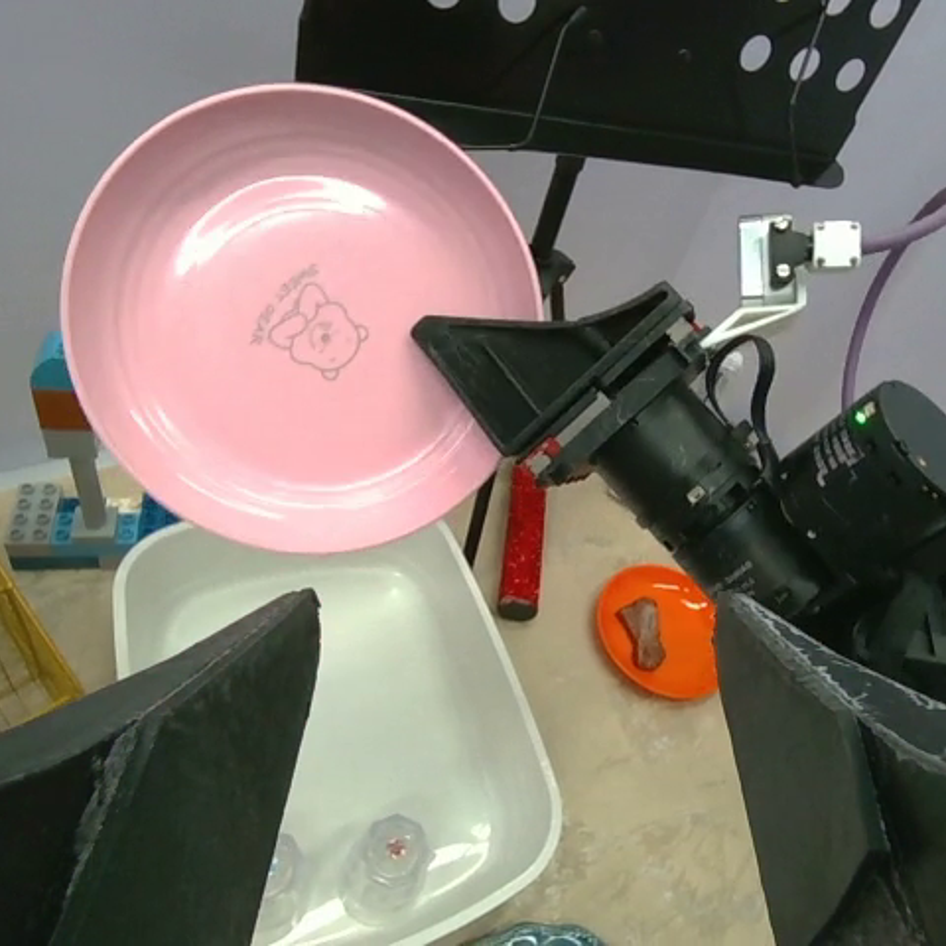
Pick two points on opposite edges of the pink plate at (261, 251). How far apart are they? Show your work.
True size ≈ 19.5 cm
Edge pixels: (226, 535), (362, 96)
Apparent size = √((362 - 226)² + (535 - 96)²) = 460 px
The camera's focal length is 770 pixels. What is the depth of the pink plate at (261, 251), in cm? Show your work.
Distance = focal length × true size / apparent size = 770 × 19.5 / 460 = 32.6 cm
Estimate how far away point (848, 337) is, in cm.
88.9
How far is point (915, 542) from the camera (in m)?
0.278
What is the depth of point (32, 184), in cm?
55.6
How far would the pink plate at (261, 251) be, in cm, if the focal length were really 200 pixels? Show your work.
Distance = focal length × true size / apparent size = 200 × 19.5 / 460 = 8.5 cm
